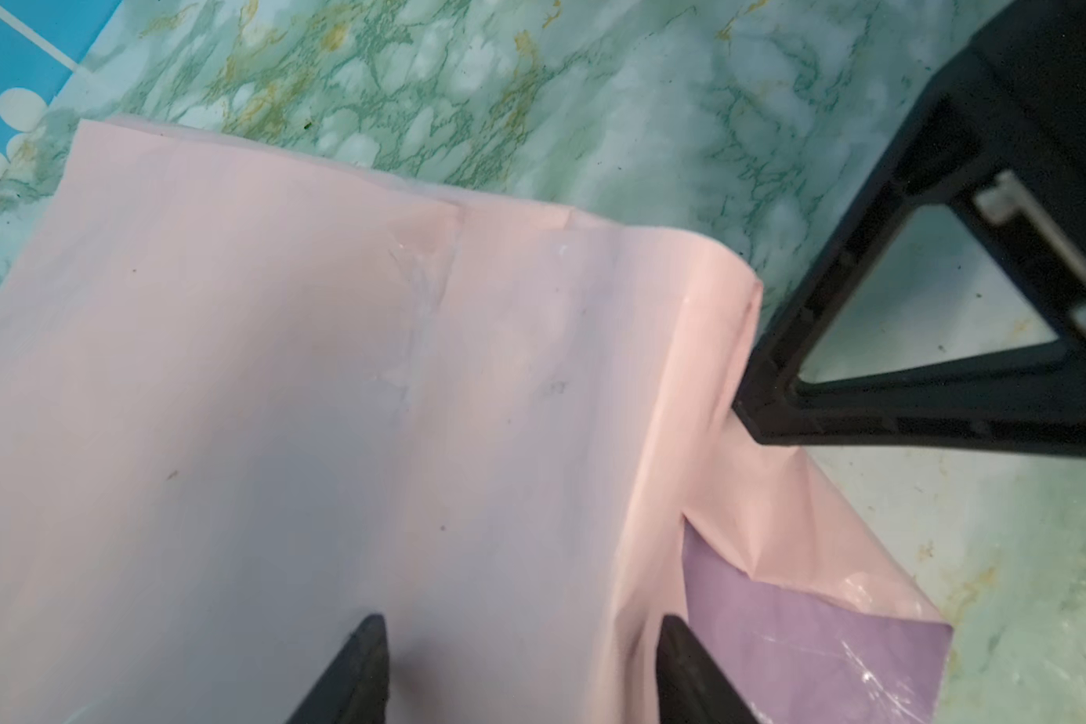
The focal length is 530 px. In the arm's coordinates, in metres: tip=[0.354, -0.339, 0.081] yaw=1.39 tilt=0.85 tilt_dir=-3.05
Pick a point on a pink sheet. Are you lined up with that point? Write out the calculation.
Pink sheet: pixel (312, 392)
Spot straight below the gripper: (515, 644)
Gap right in the picture: about -0.042 m
Gap up in the picture: about 0.045 m
Picture right, in the arm's axes = (cos(yaw), sin(yaw)) = (cos(1.39), sin(1.39)) = (0.180, 0.984)
Picture up, in the arm's axes = (-sin(yaw), cos(yaw)) = (-0.984, 0.180)
Move = gap right * picture right + gap up * picture up = -0.042 * (0.180, 0.984) + 0.045 * (-0.984, 0.180) = (-0.052, -0.033) m
New position = tip + move = (0.354, -0.339) + (-0.052, -0.033) = (0.302, -0.372) m
Length of the move = sqrt((-0.052)^2 + (-0.033)^2) = 0.062 m
Lined up (within 0.02 m)? 0.062 >= 0.02, so no
